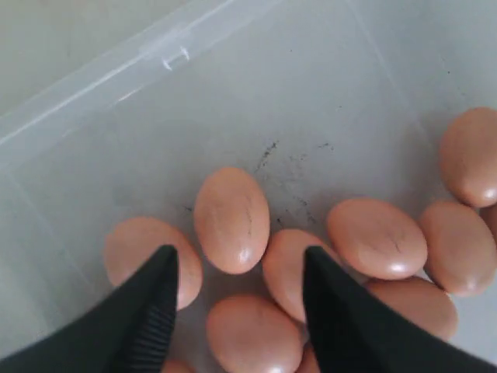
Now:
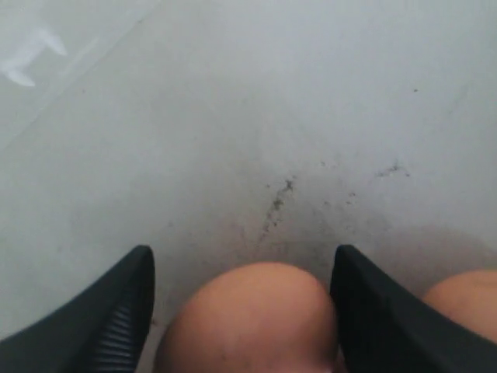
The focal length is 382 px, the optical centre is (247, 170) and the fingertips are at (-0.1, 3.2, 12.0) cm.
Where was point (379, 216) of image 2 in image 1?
[316, 168]
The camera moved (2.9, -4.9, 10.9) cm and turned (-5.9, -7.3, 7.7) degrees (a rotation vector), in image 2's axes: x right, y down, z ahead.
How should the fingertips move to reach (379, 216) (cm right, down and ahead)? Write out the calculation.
Same point in image 1: (316, 168)
Lens distortion: small
Without the rotation = (316, 168) rotated by (5.9, 7.3, -7.7) degrees = (365, 115)
Disparity in y = 115 − 216 = -101 px
Pixels from centre = 115 − 170 = -55 px
Depth = (focal length × move down − pixels from centre × move ahead) / disparity = (382 × (-4.9) − (-55) × 10.9) / (-101) = (-1871.8 − (-599.5)) / (-101) = -1272.3 / (-101) = 12.6 cm
Right of the camera = (x − centre x) × depth / focal length = (379 − 247) × 12.6 / 382 = 4.4 cm
Down from the camera = (y − centre y) × depth / focal length = (216 − 170) × 12.6 / 382 = 1.5 cm
Offset = (right, down, depth) − fingertips = (4.4, 1.5, 12.6) − (-0.1, 3.2, 12.0) = (4.5, -1.7, 0.6) cm
Between the fingers? maybe
